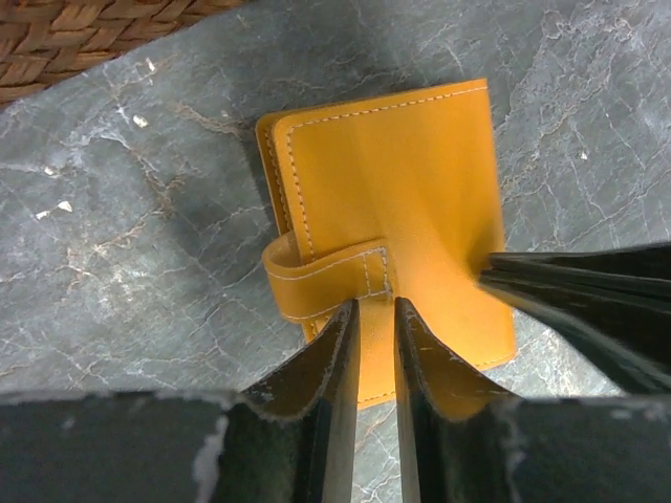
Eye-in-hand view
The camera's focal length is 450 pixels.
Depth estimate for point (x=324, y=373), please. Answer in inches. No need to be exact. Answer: 3 in
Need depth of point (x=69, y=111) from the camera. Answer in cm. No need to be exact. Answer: 13 cm
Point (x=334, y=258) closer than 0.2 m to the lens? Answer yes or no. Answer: yes
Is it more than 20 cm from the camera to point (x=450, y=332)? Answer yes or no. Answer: no
